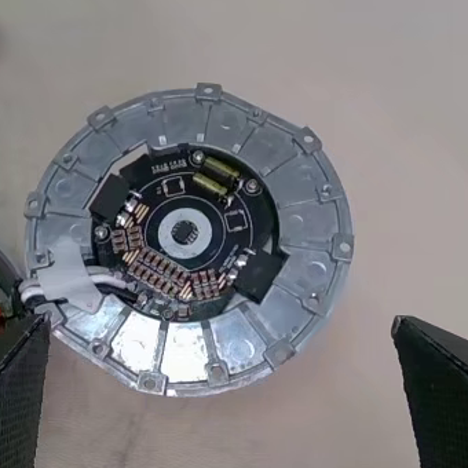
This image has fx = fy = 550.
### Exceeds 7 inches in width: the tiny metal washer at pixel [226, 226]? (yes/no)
no

